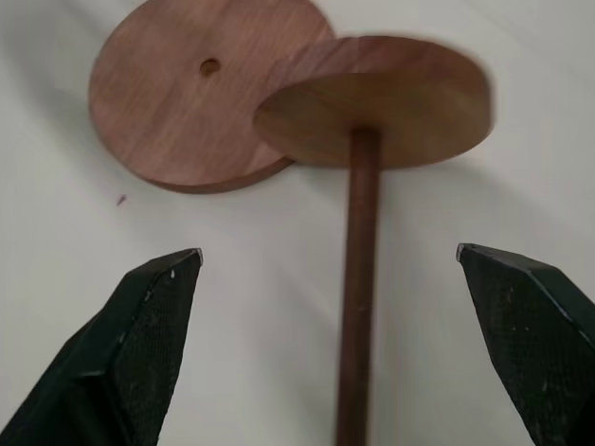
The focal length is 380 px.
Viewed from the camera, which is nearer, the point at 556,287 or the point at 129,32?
the point at 556,287

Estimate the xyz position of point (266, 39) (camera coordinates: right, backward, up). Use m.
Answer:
(-0.018, -0.216, 0.107)

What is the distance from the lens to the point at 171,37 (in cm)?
22.1

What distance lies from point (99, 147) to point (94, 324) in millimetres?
189

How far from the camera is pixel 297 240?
0.609 ft

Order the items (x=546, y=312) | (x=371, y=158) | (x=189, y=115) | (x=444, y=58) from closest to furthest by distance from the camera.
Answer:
(x=546, y=312)
(x=444, y=58)
(x=371, y=158)
(x=189, y=115)

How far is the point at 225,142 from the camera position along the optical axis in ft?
0.66

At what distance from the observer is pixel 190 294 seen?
0.306 feet

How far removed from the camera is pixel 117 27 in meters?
0.22

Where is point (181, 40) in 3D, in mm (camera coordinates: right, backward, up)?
(-69, -221, 109)

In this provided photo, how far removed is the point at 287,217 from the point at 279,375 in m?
0.07

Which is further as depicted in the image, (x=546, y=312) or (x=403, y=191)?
(x=403, y=191)

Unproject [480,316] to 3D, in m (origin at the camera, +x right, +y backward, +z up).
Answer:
(0.044, -0.091, -0.023)

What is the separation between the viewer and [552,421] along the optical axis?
0.214 feet

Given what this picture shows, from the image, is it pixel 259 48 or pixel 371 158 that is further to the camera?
pixel 259 48

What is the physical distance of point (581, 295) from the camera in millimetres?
67

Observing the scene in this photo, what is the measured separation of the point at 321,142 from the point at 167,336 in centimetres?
10.5

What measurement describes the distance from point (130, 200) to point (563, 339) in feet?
0.66

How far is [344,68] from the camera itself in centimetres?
10.7

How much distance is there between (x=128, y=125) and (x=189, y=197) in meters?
0.06

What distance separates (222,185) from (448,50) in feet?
0.41

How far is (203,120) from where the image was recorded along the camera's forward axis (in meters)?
0.21

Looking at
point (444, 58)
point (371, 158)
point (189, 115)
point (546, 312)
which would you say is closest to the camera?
point (546, 312)
